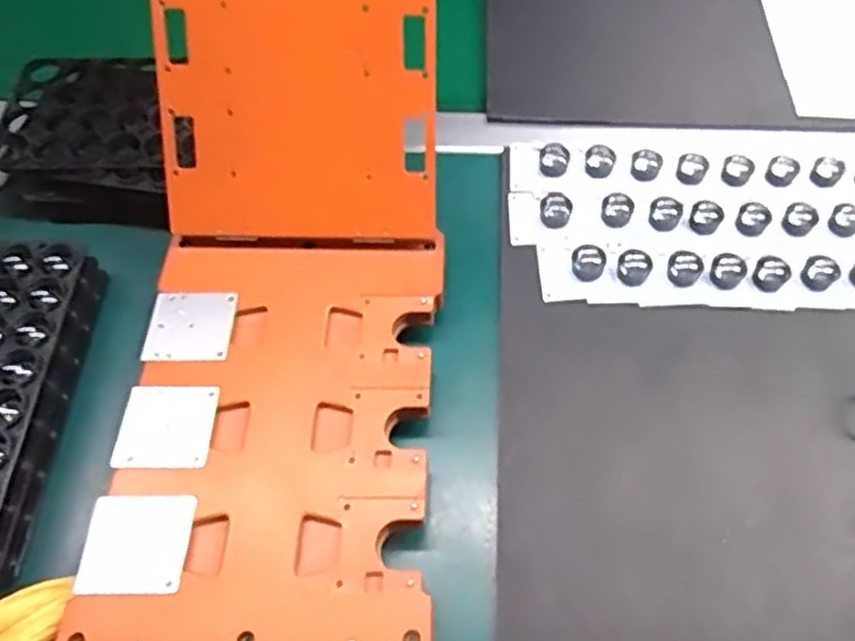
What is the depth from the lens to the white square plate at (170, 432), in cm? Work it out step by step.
Edge pixels: (120, 427), (213, 427)
Real span across the view ≈ 5.1 cm
Apparent span = 213 - 120 = 93 px
Focal length ≈ 720 px
Distance from the camera = focal length * real span / apparent span = 720 * 5.1 / 93 = 39.5 cm
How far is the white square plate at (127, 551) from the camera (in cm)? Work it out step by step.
Edge pixels: (84, 543), (189, 543)
Real span across the view ≈ 5.2 cm
Apparent span = 189 - 84 = 105 px
Distance from the camera = focal length * real span / apparent span = 720 * 5.2 / 105 = 35.7 cm
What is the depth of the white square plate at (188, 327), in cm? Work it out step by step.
Edge pixels: (148, 327), (233, 327)
Real span across the view ≈ 5.0 cm
Apparent span = 233 - 148 = 85 px
Distance from the camera = focal length * real span / apparent span = 720 * 5.0 / 85 = 42.4 cm
